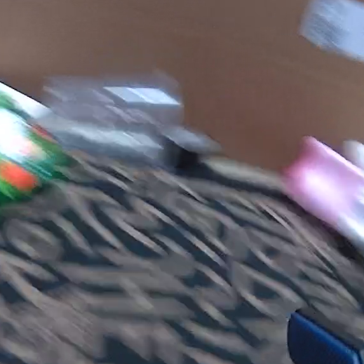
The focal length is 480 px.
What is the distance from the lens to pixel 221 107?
0.376m

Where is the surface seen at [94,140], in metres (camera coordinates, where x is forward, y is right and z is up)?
(0.337, -0.062, 0.030)

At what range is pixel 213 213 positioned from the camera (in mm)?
326

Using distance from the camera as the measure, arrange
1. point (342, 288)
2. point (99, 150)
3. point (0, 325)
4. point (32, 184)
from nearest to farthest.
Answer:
point (0, 325) → point (32, 184) → point (342, 288) → point (99, 150)

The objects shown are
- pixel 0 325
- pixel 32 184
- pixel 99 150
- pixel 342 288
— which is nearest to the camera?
pixel 0 325

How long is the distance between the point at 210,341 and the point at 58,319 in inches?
3.01

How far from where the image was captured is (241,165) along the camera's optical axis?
400mm

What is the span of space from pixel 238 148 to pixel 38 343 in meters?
0.248

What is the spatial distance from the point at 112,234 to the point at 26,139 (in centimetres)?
7.8

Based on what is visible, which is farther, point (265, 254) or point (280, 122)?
point (280, 122)

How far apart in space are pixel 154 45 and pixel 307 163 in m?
0.146

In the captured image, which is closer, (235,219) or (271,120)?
(235,219)

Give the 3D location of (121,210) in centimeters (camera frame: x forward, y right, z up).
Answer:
(29.7, -3.8, -1.8)

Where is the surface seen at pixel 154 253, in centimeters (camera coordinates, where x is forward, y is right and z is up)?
(27.4, -1.6, -4.1)

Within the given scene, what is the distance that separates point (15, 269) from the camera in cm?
22.8

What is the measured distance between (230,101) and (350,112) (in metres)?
0.103

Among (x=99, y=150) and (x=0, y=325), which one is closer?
(x=0, y=325)

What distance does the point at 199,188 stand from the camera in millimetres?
348

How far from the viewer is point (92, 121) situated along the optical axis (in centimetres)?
33.0

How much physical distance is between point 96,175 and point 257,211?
0.119 metres

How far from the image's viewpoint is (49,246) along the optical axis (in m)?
0.250

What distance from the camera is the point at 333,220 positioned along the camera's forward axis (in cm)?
33.5

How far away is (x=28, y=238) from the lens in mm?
249
